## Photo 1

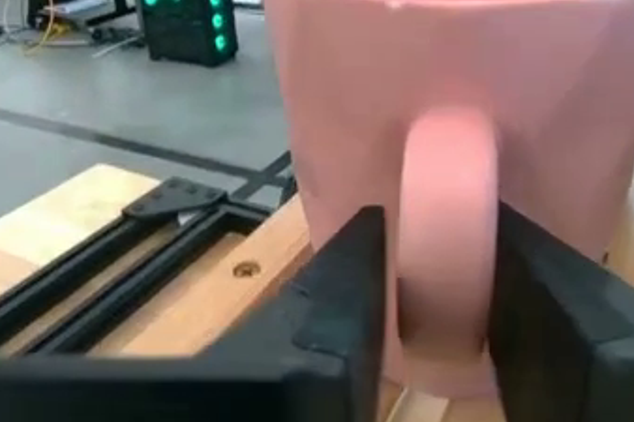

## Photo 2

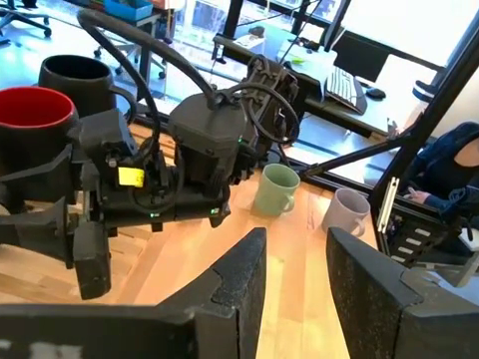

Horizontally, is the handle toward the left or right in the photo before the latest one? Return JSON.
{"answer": "right"}
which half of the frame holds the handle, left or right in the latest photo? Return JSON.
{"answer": "left"}
